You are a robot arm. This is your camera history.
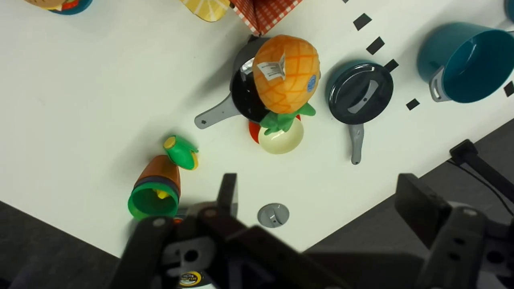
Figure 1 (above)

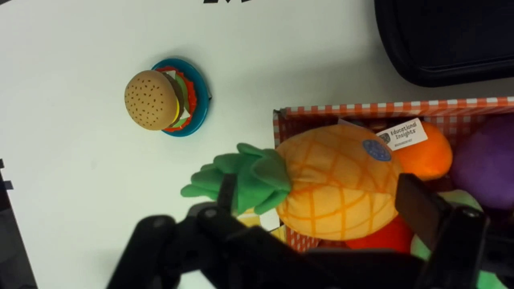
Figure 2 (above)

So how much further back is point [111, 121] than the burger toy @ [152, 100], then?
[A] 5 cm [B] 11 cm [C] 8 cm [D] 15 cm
[B]
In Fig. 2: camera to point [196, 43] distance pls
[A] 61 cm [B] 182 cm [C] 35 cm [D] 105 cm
[C]
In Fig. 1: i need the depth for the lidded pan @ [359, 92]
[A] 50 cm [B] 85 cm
[A]
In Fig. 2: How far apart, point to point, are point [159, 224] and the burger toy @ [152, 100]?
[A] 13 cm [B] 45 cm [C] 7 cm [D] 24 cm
[D]
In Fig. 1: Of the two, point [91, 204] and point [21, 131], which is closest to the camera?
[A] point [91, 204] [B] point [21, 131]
[B]
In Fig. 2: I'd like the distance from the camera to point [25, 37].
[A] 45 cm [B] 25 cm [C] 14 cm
[A]
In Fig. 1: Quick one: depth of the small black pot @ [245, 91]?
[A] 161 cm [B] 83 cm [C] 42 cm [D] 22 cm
[C]
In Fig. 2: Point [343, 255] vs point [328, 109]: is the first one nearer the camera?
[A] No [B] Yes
[B]
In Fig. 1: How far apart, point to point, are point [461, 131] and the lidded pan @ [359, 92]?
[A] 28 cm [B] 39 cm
[A]
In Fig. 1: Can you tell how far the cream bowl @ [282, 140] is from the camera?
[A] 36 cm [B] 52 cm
[B]
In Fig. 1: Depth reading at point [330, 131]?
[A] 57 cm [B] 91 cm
[A]
